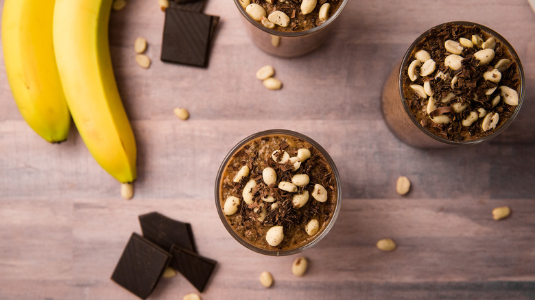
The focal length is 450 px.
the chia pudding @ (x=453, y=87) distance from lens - 26.5 centimetres
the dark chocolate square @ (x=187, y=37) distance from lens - 32.2 centimetres
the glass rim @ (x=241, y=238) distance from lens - 27.4 centimetres
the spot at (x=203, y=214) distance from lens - 33.0 centimetres
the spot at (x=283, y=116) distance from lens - 32.9 centimetres
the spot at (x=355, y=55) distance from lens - 32.8 centimetres
